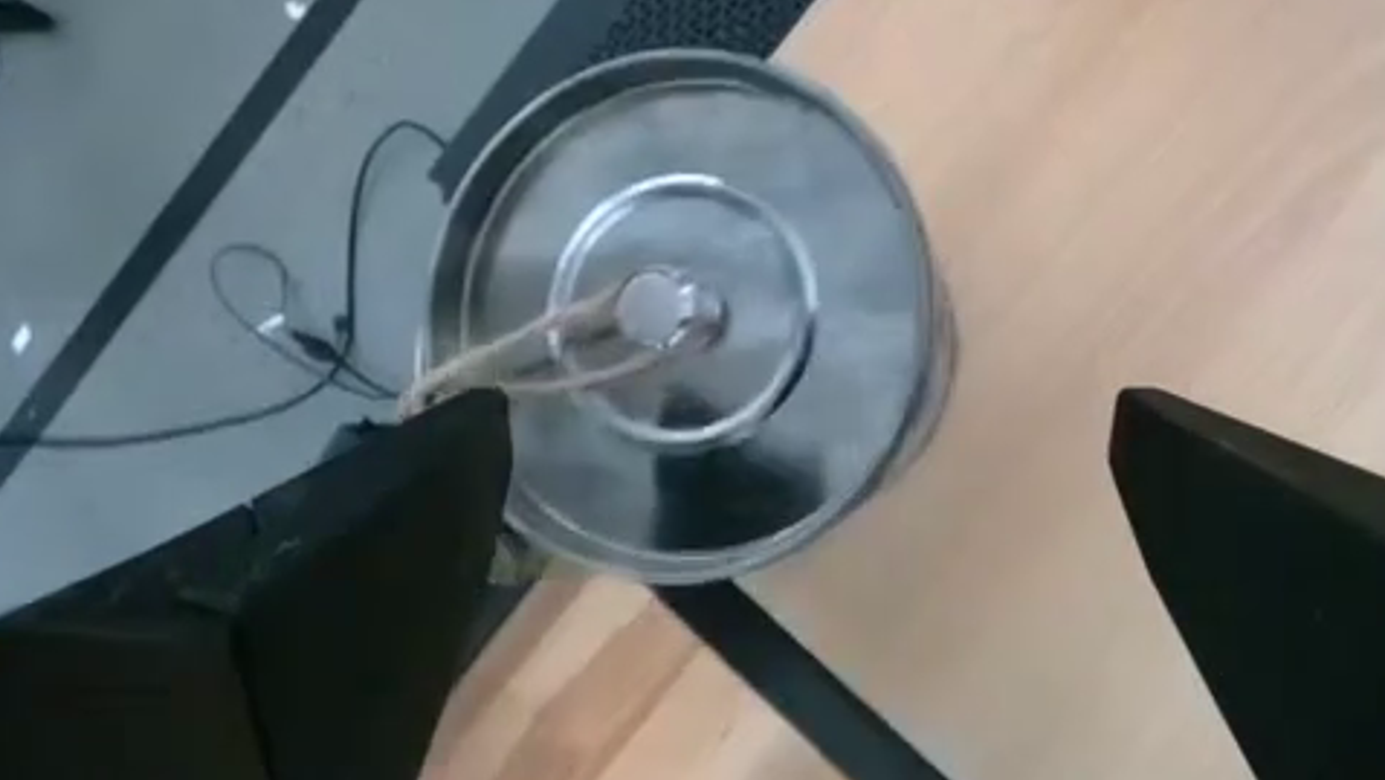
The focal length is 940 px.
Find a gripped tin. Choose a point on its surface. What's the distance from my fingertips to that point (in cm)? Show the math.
Where the fingertips would meet: pixel (822, 440), depth: about 11.0 cm
Gripped tin: pixel (691, 166), depth: about 13.7 cm
Forward = object depth - fingertip depth = 13.7 - 11.0 = 2.7 cm
Right of the fingertips: about -1.6 cm
Down from the fingertips: about -3.5 cm
Straight-line distance = sqrt(forward^2 + right^2 + down^2) = sqrt(2.7^2 + (-1.6)^2 + (-3.5)^2) = 4.7 cm
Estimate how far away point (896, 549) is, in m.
0.203
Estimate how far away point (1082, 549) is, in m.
0.194
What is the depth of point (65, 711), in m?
0.045
